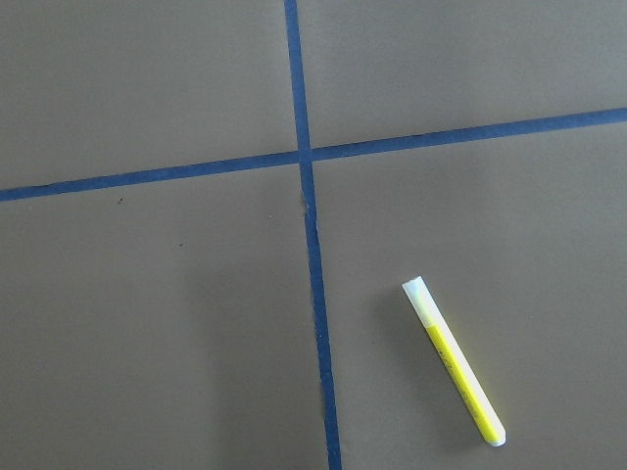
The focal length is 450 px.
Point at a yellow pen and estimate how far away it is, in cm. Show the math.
Pixel: (453, 360)
Edges: (411, 280), (500, 446)
Size in the image = sqrt((500 - 411)^2 + (446 - 280)^2) = 188 px
True size ≈ 13.7 cm
Depth = focal length * true size / size in the image = 450 * 13.7 / 188 = 32.8 cm
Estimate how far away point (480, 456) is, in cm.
33.8
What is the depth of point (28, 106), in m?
0.396
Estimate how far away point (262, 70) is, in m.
0.370
